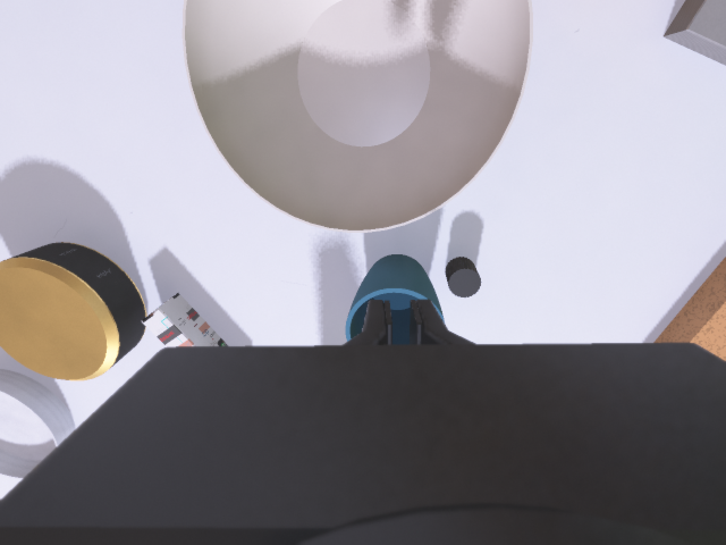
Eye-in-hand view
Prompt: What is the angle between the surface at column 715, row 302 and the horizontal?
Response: 89°.

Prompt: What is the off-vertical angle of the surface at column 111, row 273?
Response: 0°.

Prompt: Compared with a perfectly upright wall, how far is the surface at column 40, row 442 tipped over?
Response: 90°.

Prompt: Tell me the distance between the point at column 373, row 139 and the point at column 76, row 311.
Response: 0.192 m.

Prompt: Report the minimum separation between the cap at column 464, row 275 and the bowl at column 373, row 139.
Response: 0.049 m.

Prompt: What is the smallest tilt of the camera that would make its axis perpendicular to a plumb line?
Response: 66°.

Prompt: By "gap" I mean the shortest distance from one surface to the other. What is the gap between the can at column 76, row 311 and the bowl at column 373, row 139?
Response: 0.123 m.

